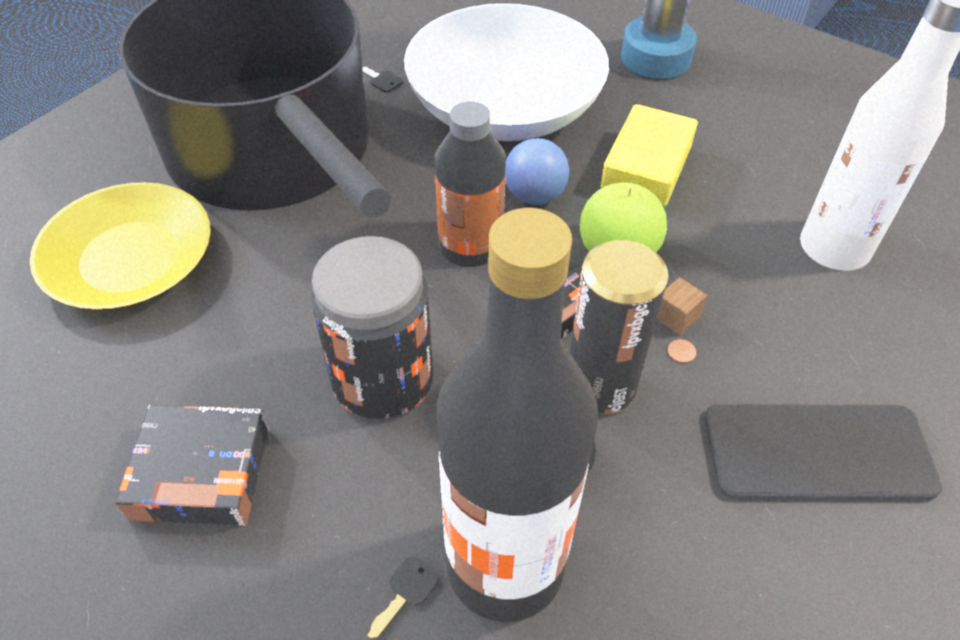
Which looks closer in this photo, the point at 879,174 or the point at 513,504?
the point at 513,504

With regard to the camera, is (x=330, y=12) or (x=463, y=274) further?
(x=330, y=12)

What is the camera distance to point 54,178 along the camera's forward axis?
762 millimetres

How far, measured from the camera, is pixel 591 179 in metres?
0.765

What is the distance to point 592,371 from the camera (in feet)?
1.862

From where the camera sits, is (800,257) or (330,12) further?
(330,12)

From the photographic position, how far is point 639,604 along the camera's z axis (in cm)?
52.1

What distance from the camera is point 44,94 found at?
6.556ft

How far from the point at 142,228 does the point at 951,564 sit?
0.666 m

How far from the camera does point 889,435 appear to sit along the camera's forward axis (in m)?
0.589

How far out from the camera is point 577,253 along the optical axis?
707 mm

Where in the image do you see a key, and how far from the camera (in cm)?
[384,80], 85.2 cm

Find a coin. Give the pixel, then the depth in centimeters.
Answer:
(681, 351), 64.1 centimeters

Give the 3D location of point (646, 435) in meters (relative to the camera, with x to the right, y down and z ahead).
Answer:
(0.120, 0.083, 0.597)

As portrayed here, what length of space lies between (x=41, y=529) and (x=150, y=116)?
338 mm

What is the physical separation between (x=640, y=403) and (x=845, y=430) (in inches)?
5.67

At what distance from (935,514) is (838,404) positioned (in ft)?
0.311

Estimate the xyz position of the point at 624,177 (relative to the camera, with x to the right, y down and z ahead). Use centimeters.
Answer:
(12.6, -12.5, 72.7)

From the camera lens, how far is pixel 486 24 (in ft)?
2.802
